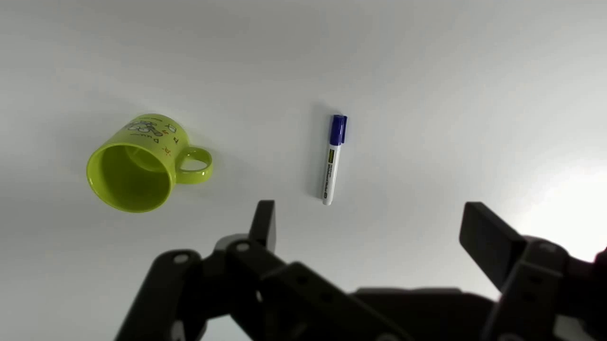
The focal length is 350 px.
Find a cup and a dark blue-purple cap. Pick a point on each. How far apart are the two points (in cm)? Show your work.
Cup: at (135, 172), depth ≈ 43.8 cm
Dark blue-purple cap: at (340, 120), depth ≈ 43.9 cm
Difference across the image ≈ 26.6 cm
Depth difference = 43.9 - 43.8 = 0.1 cm
Distance = sqrt(difference across the image^2 + depth difference^2) = sqrt(26.6^2 + 0.1^2) = 26.6 cm
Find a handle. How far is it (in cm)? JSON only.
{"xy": [188, 176], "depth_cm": 38.5}
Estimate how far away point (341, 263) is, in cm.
56.8
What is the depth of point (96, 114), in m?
0.427
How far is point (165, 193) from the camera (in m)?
0.390
